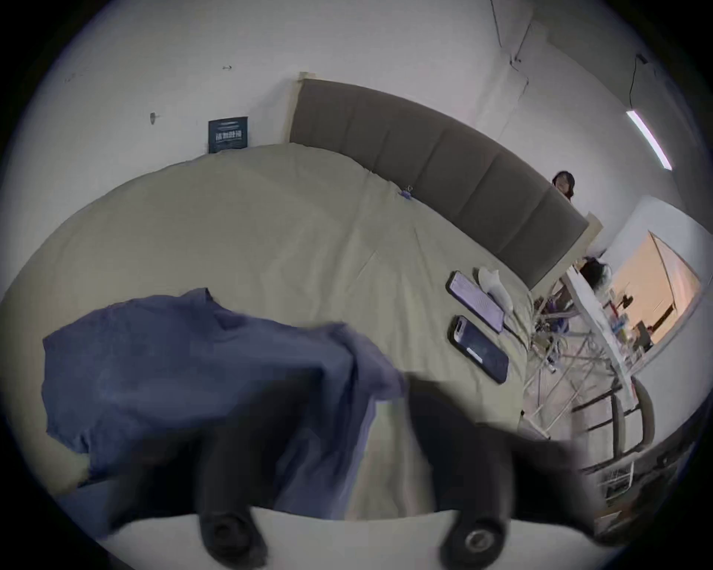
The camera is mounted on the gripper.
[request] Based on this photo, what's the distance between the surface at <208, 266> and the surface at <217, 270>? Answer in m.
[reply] 0.019 meters
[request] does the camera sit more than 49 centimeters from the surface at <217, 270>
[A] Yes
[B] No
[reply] B
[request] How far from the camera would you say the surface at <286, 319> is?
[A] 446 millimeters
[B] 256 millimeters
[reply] B
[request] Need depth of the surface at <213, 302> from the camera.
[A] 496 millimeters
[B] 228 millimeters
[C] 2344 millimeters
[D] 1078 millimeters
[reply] B
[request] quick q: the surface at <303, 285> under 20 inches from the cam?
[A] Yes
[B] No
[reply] A
